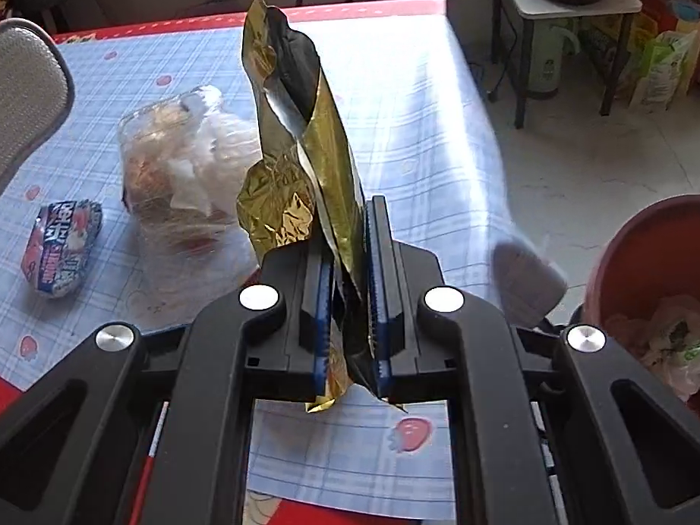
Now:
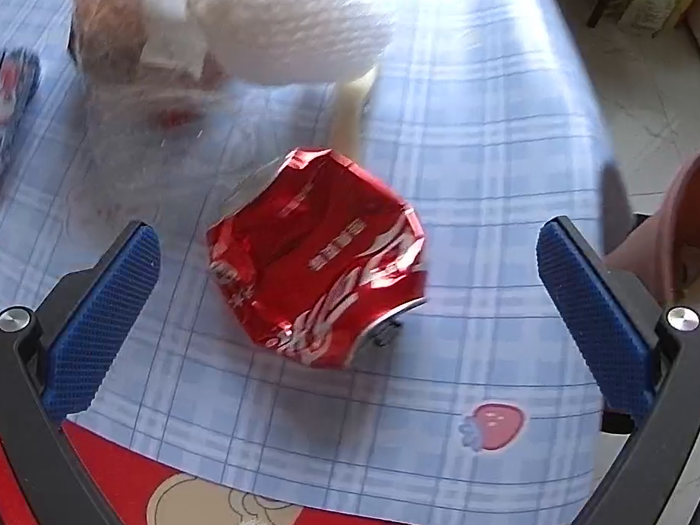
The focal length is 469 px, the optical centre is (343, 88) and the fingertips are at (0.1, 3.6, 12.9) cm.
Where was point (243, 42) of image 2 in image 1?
[228, 192]
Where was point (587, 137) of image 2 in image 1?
[483, 226]
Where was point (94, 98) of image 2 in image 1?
[142, 233]
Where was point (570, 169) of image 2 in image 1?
[467, 251]
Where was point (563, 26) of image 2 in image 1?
[487, 141]
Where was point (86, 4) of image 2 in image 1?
[132, 169]
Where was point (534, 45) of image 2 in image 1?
[456, 162]
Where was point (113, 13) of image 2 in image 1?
[150, 175]
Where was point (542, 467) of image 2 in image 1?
[447, 465]
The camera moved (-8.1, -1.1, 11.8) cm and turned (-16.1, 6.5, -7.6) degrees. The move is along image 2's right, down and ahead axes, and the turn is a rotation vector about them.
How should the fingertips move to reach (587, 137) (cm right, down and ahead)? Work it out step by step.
Same point in image 1: (483, 226)
Lens distortion: too large to triangulate
Depth by eye ≈ 23.9 cm
Right of the camera ≈ 13.8 cm
Down from the camera ≈ 2.8 cm
From the fingertips = (right, down, depth) − fingertips = (13.8, 2.8, 23.9) − (0.1, 3.6, 12.9) = (13.7, -0.8, 11.0) cm
Is that point where the fingertips would close? no
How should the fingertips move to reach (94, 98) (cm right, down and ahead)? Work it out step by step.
Same point in image 1: (142, 233)
Lens distortion: too large to triangulate
Depth by eye ≈ 24.0 cm
Right of the camera ≈ -14.2 cm
Down from the camera ≈ 0.5 cm
From the fingertips = (right, down, depth) − fingertips = (-14.2, 0.5, 24.0) − (0.1, 3.6, 12.9) = (-14.3, -3.1, 11.1) cm
Is that point where the fingertips would close? no
